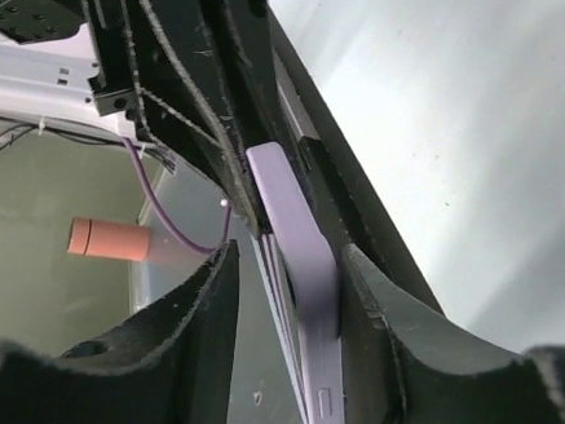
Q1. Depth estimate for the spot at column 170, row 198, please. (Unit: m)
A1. 0.882 m.

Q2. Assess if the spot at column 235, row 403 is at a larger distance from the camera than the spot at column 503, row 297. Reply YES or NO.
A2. NO.

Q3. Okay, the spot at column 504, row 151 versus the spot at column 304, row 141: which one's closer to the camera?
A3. The spot at column 504, row 151.

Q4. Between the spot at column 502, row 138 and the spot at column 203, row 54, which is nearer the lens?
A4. The spot at column 203, row 54.

